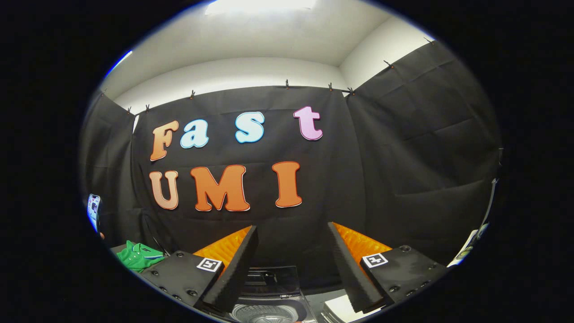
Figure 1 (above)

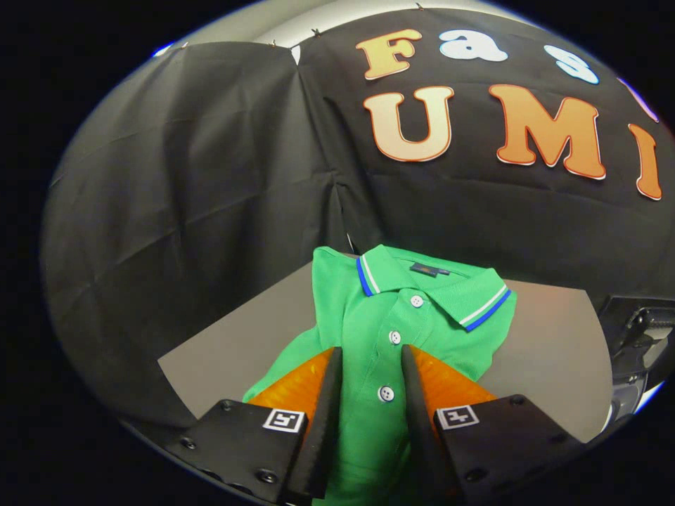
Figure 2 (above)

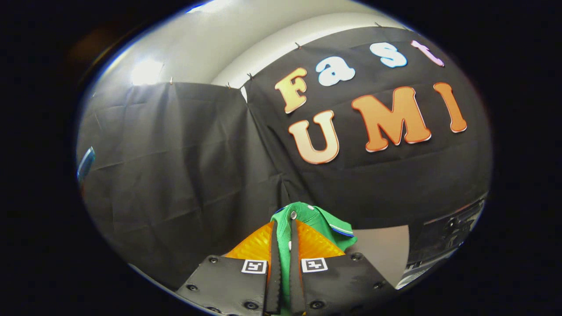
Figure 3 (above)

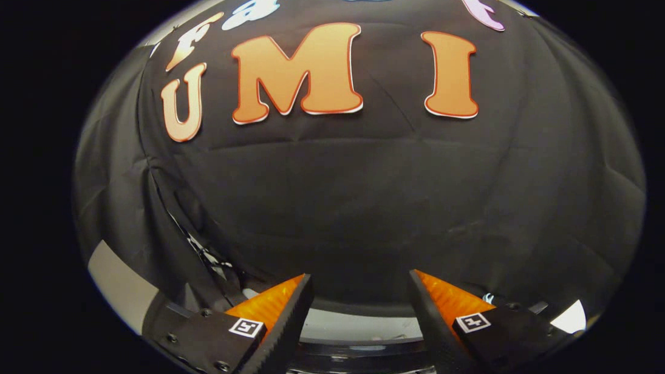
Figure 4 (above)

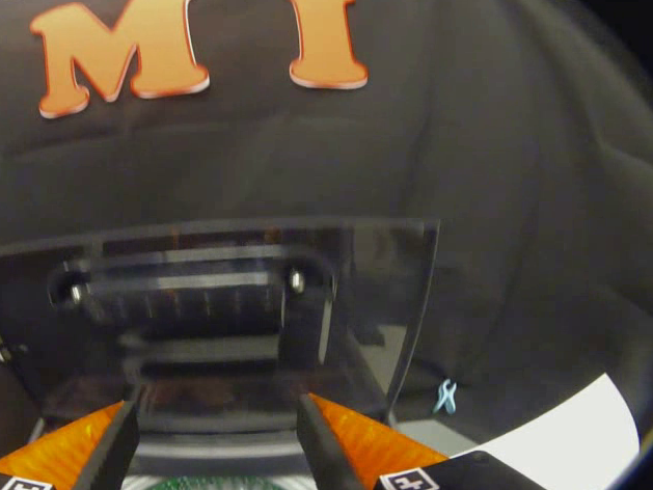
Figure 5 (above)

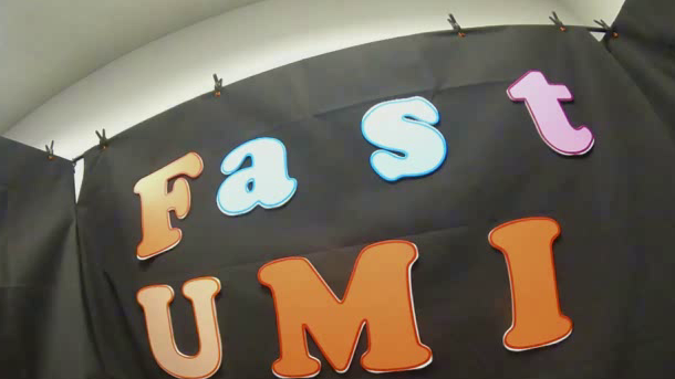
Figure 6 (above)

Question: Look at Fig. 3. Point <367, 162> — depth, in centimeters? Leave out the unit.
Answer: 68.9

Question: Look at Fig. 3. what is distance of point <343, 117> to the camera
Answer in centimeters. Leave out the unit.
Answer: 72.2

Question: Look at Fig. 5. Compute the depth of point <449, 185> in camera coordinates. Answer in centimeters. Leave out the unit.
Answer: 80.0

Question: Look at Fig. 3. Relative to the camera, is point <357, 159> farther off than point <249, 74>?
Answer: no

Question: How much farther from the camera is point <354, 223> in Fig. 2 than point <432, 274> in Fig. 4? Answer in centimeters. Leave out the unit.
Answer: 27.4

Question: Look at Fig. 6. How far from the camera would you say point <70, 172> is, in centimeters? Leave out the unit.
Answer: 112.1

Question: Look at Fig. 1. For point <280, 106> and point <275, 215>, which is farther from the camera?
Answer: point <280, 106>

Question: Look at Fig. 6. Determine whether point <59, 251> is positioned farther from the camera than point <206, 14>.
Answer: no

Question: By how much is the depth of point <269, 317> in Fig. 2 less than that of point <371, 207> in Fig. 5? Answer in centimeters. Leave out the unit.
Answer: 47.8

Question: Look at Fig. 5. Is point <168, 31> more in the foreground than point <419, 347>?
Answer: yes

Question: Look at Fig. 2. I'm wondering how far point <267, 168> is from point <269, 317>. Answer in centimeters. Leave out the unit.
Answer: 60.6

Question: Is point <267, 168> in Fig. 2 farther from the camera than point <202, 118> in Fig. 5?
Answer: yes

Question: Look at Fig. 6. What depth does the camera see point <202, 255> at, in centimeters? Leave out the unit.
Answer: 91.5

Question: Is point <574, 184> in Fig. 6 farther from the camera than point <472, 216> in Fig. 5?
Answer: no

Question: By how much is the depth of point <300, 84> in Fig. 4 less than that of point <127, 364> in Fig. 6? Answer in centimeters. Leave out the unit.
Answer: 41.4

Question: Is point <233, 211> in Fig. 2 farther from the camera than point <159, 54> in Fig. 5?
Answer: yes

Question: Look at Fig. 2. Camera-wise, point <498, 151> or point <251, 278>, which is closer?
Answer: point <498, 151>

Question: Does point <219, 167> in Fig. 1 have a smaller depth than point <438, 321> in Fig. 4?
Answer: no

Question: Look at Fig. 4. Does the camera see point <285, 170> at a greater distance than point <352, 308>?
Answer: no

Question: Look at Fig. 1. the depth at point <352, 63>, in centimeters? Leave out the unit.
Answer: 153.7

